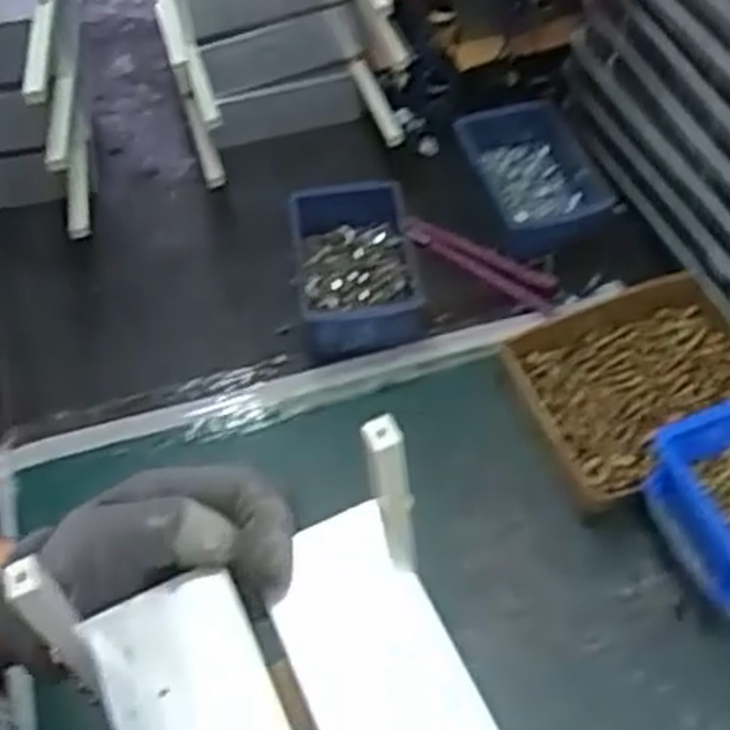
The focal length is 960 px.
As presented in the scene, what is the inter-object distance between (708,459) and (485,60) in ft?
1.40

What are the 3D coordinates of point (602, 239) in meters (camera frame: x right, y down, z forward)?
(0.214, -0.114, 0.857)

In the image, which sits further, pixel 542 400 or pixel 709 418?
pixel 542 400

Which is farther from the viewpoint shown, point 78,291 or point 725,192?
point 78,291

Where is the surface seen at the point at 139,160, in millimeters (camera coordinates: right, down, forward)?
(-221, -202, 921)

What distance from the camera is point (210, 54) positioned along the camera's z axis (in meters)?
0.84

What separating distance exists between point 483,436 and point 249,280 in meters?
0.25

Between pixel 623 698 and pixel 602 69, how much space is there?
0.51 m

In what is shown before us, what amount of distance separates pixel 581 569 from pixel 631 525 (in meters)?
0.04

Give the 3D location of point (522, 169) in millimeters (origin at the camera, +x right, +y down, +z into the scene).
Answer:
(143, -178, 859)

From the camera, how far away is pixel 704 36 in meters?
0.67

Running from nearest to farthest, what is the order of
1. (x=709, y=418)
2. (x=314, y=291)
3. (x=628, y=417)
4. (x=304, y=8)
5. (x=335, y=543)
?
(x=335, y=543), (x=709, y=418), (x=628, y=417), (x=314, y=291), (x=304, y=8)

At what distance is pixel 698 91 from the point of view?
70.6 cm

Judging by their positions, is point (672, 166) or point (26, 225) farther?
point (26, 225)

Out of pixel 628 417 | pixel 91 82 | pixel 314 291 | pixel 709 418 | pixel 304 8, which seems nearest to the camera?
pixel 709 418

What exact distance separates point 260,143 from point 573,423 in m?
0.43

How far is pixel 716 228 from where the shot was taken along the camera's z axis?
73.7 centimetres

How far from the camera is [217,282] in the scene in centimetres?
79.4

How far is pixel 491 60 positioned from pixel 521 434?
36.1 cm

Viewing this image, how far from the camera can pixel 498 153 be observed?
876 millimetres

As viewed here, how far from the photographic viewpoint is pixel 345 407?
2.358 feet

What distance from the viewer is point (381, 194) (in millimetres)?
799

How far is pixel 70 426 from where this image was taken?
28.21 inches
